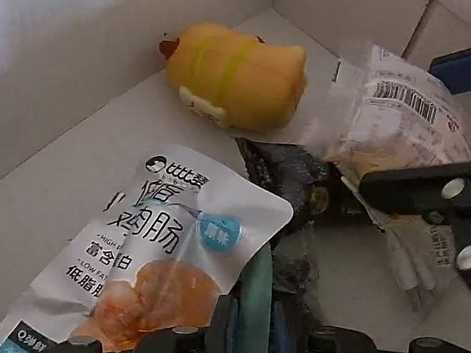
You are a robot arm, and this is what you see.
1. From the camera's view, does the white sausage pouch sit to the right or to the left of the yellow plush chick?
a) right b) left
b)
2. So if the yellow plush chick near column 236, row 74 were to go to where the dark wrapper near column 292, row 178 is, what's that move in the camera's left/right, up/down and forward/back?
a) right by 26 millimeters / up by 50 millimeters / back by 13 millimeters b) left by 26 millimeters / up by 50 millimeters / back by 13 millimeters c) right by 26 millimeters / down by 50 millimeters / back by 13 millimeters d) left by 26 millimeters / down by 50 millimeters / back by 13 millimeters
c)
3. Is the yellow plush chick more than 20 millimeters in width?
a) Yes b) No
a)
4. Using the dark wrapper as the origin, is the white sausage pouch up or down along the image's vertical axis?
a) up b) down
b)
